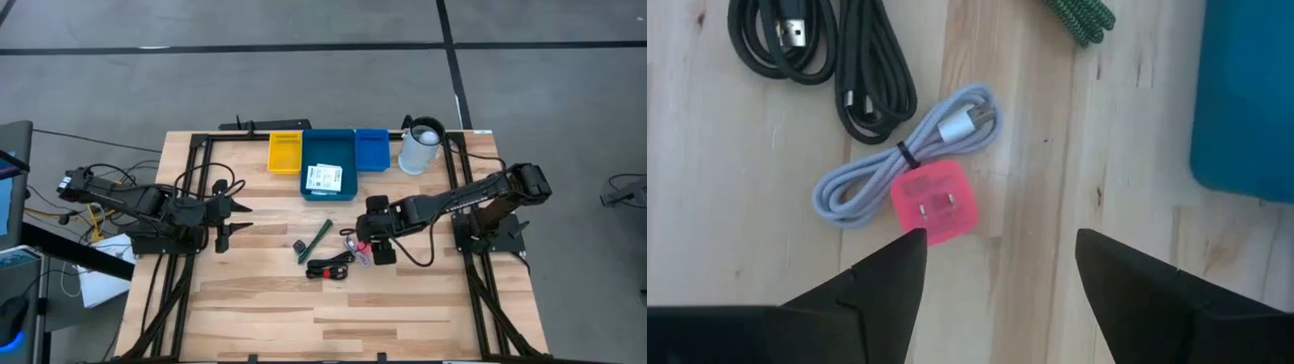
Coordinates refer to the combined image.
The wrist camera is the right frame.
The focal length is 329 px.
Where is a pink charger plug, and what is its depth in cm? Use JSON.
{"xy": [932, 205], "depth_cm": 14.3}
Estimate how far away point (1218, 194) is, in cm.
21.2
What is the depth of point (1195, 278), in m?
0.070
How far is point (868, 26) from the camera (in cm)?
15.6
